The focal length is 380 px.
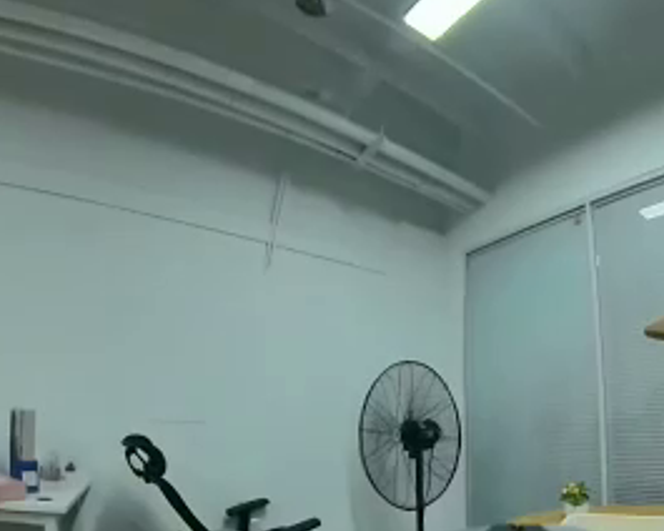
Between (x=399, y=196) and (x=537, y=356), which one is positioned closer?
(x=537, y=356)

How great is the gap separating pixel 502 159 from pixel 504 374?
1.52 metres

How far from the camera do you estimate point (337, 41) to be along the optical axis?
2280 mm

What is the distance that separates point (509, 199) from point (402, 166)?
0.73 metres

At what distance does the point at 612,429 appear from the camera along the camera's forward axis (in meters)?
1.30

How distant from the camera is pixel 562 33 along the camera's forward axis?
1907 millimetres

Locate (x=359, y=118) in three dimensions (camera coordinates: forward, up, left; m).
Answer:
(2.679, 1.001, -0.141)

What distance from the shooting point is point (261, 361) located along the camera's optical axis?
2.19m

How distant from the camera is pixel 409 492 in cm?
187.0

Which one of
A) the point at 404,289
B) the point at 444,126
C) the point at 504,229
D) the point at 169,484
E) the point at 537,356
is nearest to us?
the point at 169,484

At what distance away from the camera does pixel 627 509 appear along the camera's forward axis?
92.5cm

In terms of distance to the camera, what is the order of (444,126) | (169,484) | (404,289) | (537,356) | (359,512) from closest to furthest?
1. (169,484)
2. (537,356)
3. (359,512)
4. (404,289)
5. (444,126)

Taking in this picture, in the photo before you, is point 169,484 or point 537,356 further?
point 537,356

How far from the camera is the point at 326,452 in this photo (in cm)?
213.1

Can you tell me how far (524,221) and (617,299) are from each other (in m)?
0.84

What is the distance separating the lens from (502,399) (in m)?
2.00

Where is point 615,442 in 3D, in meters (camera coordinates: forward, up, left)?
(1.274, -0.816, -1.249)

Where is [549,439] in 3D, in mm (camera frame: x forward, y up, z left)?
(1615, -920, -1085)

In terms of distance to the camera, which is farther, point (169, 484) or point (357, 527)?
point (357, 527)

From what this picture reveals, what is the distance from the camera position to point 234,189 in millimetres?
2449

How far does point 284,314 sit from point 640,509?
206.7 centimetres

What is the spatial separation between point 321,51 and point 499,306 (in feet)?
7.06

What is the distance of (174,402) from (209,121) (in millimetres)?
1612
